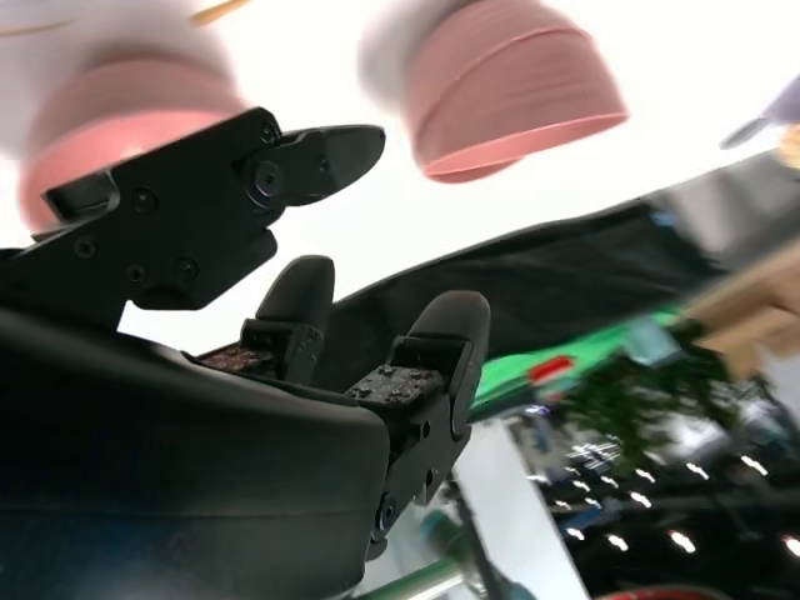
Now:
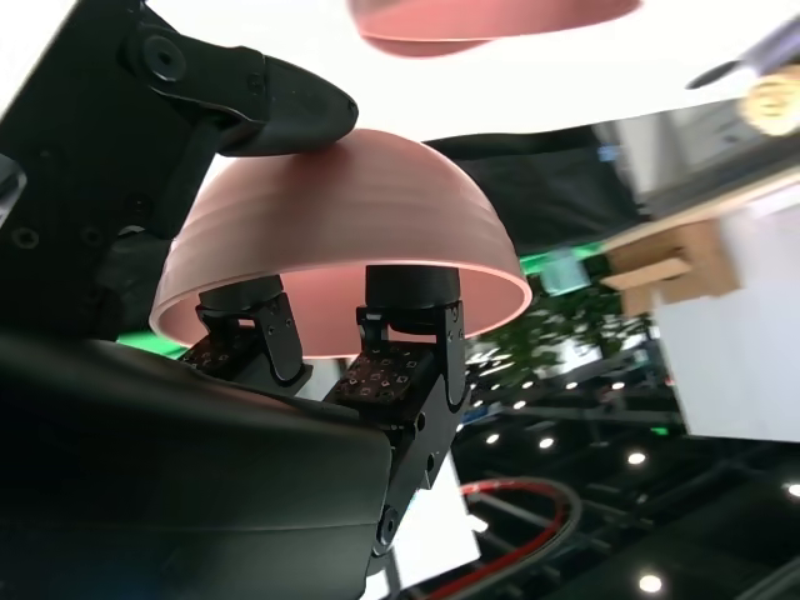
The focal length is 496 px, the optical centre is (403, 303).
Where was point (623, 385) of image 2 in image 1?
[759, 462]
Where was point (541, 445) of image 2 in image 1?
[677, 544]
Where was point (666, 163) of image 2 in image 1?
[736, 218]
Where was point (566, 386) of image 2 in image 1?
[691, 471]
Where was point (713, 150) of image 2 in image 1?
[787, 196]
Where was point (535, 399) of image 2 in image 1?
[657, 489]
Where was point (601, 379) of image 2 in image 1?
[731, 458]
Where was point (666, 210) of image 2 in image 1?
[746, 261]
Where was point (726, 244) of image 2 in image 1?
out of view
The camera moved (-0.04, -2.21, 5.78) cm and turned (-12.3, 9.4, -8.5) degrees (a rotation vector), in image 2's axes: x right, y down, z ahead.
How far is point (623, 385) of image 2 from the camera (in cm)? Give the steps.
In image 1: (759, 462)
Lens distortion: small
Corrected for the turn = (759, 462) rotated by (12.3, -9.4, 8.5) degrees = (619, 380)
Parallax in y = 380 - 385 = -5 px, too small to triangulate
Depth by eye: about 450.2 cm
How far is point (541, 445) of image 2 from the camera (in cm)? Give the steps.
In image 1: (677, 544)
Lens distortion: small
Corrected for the turn = (677, 544) rotated by (12.3, -9.4, 8.5) degrees = (537, 439)
Parallax in y = 439 - 445 = -6 px, too small to triangulate
Depth by eye: about 483.7 cm
